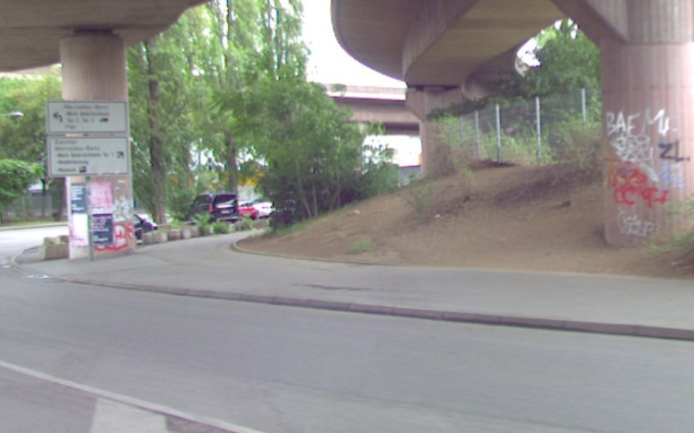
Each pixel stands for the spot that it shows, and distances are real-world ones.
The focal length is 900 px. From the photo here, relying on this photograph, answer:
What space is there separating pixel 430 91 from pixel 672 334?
168 feet

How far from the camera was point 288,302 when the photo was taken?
14.7 meters

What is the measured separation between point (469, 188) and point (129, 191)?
39.3 feet

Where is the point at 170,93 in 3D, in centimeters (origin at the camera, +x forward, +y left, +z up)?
(5254, 982, 684)

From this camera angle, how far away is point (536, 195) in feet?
74.5

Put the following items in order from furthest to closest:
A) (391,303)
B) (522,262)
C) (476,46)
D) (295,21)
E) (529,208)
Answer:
1. (295,21)
2. (476,46)
3. (529,208)
4. (522,262)
5. (391,303)

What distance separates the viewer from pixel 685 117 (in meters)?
16.6

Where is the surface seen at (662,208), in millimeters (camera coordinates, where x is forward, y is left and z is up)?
(16612, -6060, 143)

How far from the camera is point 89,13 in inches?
1079

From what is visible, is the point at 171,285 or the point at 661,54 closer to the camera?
the point at 661,54

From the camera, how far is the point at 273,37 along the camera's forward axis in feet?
258

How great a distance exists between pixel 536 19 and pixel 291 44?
47.3 metres

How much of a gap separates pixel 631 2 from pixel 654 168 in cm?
318

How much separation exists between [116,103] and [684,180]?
18.5m

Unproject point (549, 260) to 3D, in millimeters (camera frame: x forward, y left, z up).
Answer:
(16985, -3934, -825)

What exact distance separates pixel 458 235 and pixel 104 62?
14.5 meters

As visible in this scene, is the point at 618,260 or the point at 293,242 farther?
the point at 293,242

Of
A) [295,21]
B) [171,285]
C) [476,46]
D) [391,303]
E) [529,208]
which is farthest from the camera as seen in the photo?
[295,21]

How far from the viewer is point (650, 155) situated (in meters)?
16.6

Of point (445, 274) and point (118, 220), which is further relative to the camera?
point (118, 220)

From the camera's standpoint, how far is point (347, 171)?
107ft

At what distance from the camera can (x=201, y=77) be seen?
199ft

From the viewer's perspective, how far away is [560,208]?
68.7 feet
